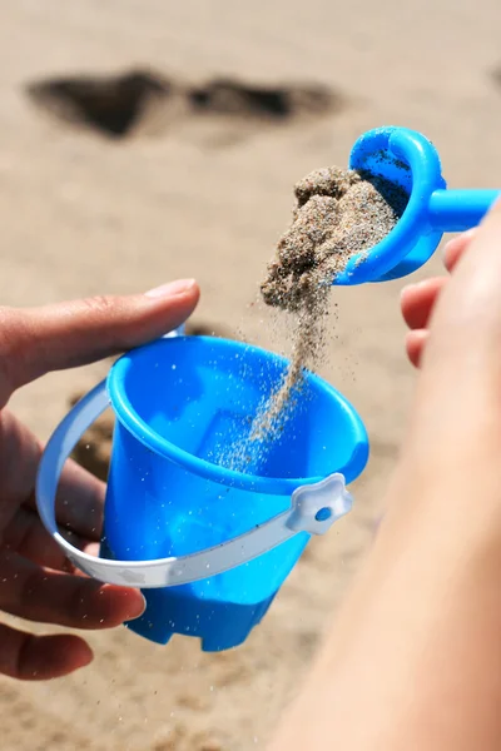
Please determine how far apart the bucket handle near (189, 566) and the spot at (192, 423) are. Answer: 12.1 cm
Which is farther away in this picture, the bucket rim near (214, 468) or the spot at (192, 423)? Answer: the spot at (192, 423)
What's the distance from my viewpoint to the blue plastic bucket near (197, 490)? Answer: 59.2 cm
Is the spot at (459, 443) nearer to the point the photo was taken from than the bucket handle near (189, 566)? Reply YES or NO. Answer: YES
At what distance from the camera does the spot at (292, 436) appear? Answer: 66.4 cm
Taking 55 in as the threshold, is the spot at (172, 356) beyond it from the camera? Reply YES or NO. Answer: NO
